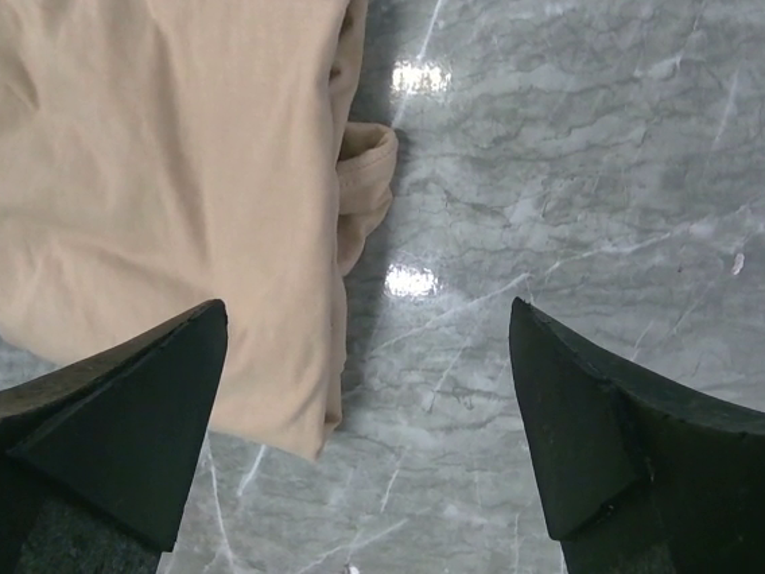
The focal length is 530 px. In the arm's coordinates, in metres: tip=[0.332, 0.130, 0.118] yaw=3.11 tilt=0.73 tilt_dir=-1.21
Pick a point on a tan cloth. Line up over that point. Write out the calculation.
Tan cloth: at (162, 99)
Going straight down, the gripper lands at: (449, 241)
Gap right in the image: about -0.133 m
Gap up in the image: about 0.067 m
Image right, in the arm's axes = (cos(yaw), sin(yaw)) = (cos(3.11), sin(3.11)) = (-1.000, 0.032)
Image up, in the arm's axes = (-sin(yaw), cos(yaw)) = (-0.032, -1.000)
Move = gap right * image right + gap up * image up = -0.133 * (-1.000, 0.032) + 0.067 * (-0.032, -1.000) = (0.131, -0.071) m
Target = tip + move = (0.332, 0.130) + (0.131, -0.071) = (0.463, 0.059) m
Length of the move = sqrt(0.131^2 + (-0.071)^2) = 0.149 m
Lined up to begin with (within 0.02 m)? 0.149 >= 0.02, so no
